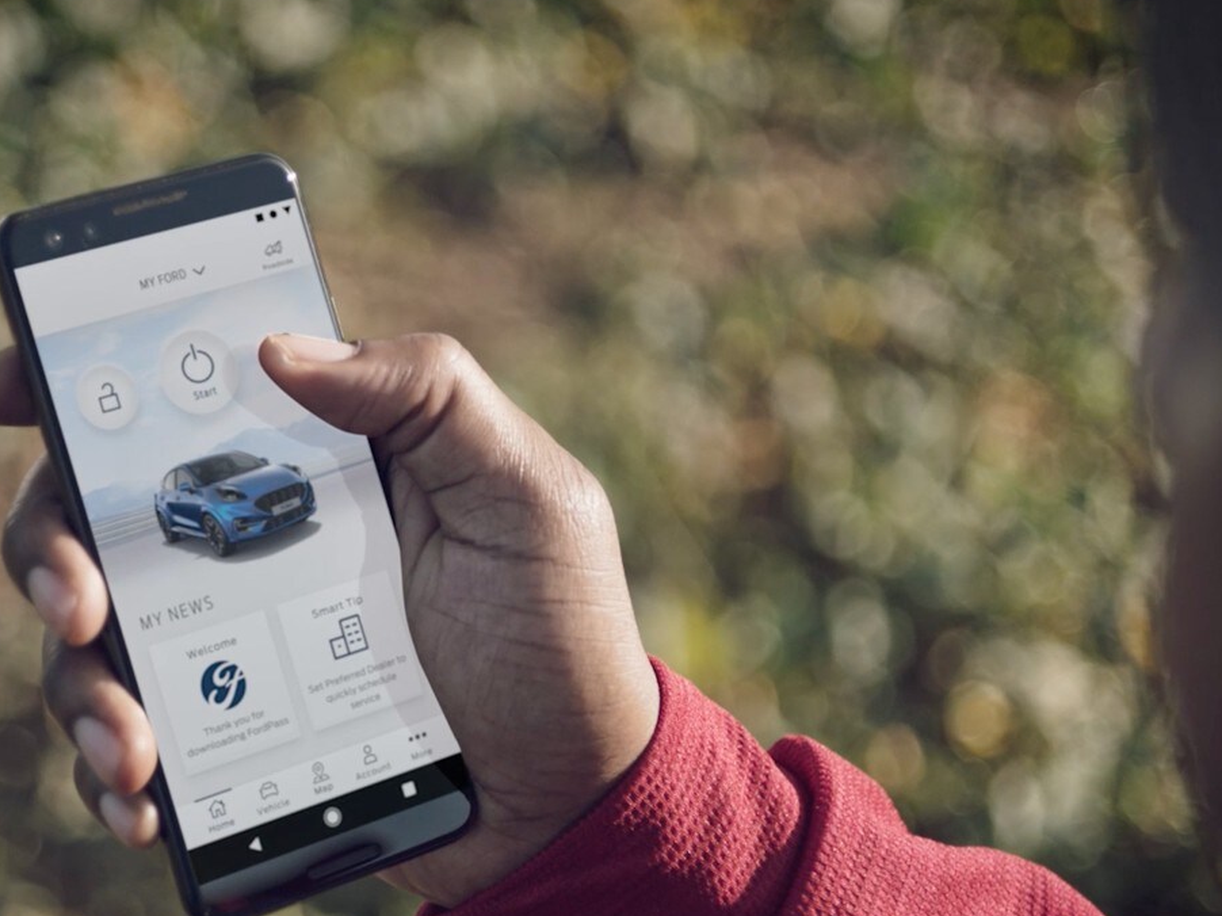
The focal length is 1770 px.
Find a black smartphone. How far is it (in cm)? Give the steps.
Location: (232, 537)
Edges: (126, 186), (336, 882)
Apparent size = √((336 − 126)² + (882 − 186)²) = 727 px
Real size ≈ 14.3 cm
Distance = focal length × real size ÷ apparent size = 1770 × 14.3 ÷ 727 = 34.8 cm
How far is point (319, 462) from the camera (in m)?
0.353
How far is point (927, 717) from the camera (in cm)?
48.6
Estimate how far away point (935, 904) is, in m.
0.339
